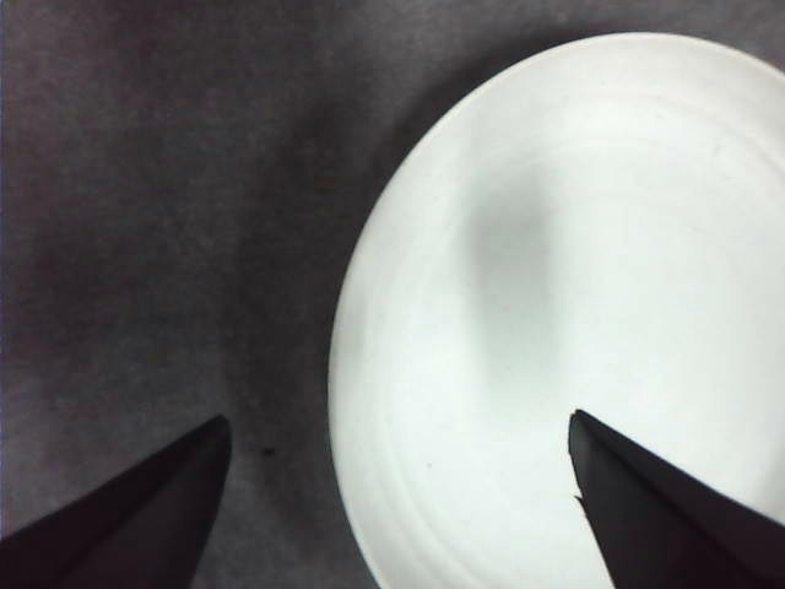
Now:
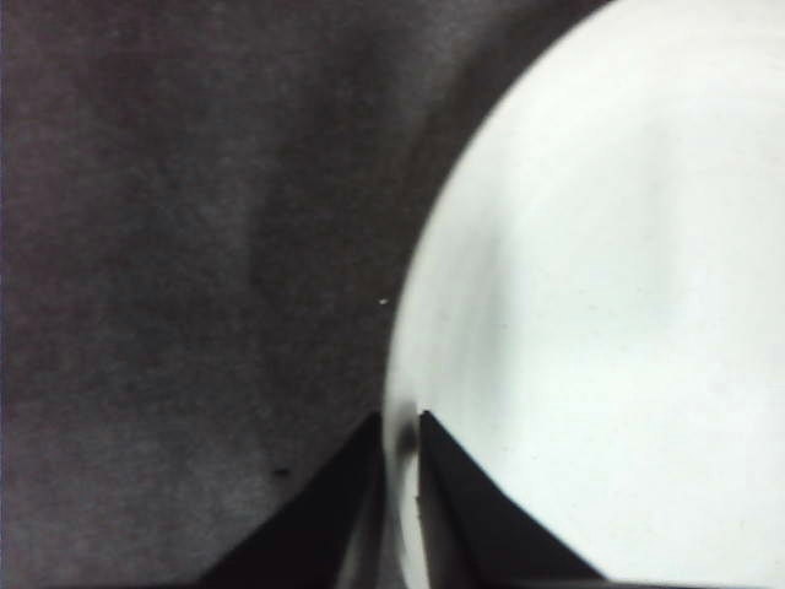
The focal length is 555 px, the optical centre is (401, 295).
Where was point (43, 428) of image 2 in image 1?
[77, 418]
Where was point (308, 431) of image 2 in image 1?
[289, 416]
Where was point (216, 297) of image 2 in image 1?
[213, 310]
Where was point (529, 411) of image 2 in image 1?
[468, 395]
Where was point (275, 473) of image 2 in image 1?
[264, 452]
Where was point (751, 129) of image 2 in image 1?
[632, 165]
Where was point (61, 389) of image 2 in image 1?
[92, 386]
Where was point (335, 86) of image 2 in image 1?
[302, 146]
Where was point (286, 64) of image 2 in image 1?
[264, 131]
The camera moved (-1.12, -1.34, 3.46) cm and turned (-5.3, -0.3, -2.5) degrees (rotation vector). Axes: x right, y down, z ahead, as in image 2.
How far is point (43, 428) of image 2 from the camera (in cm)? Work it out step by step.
In image 1: (77, 418)
Lens distortion: small
Corrected for the turn = (77, 418) rotated by (5.3, 0.3, 2.5) degrees = (82, 351)
Parallax in y = 351 - 428 = -77 px
Pixels from centre = 351 - 295 = 56 px
Depth = (focal length · move down - pixels from centre · move ahead) / parallax = (555 · (-1.34) - 56 · 3.46) / (-77) = (-743.7 - 193.76) / (-77) = -937.46 / (-77) = 12.2 cm
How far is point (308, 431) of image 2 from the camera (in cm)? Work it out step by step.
In image 1: (289, 416)
Lens distortion: small
Corrected for the turn = (289, 416) rotated by (5.3, 0.3, 2.5) degrees = (290, 358)
Parallax in y = 358 - 431 = -73 px
Pixels from centre = 358 - 295 = 63 px
Depth = (focal length · move down - pixels from centre · move ahead) / parallax = (555 · (-1.34) - 63 · 3.46) / (-73) = (-743.7 - 217.98) / (-73) = -961.68 / (-73) = 13.2 cm
